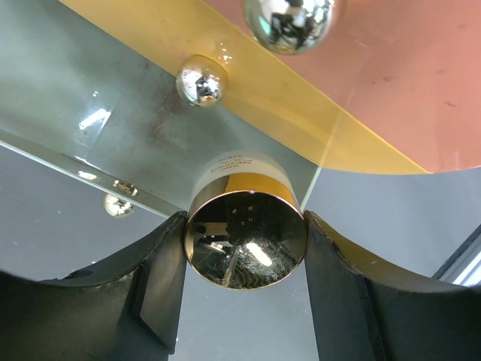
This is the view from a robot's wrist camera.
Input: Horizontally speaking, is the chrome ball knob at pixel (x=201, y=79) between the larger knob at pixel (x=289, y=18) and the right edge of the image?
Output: no
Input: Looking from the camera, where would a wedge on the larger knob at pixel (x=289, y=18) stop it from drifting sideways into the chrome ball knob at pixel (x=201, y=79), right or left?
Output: left
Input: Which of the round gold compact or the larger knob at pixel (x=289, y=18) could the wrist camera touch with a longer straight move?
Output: the round gold compact
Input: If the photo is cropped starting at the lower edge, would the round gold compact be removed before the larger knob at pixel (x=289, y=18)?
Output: yes
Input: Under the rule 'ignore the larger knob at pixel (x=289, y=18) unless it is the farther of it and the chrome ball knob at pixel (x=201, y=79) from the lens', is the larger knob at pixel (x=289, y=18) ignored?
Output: yes
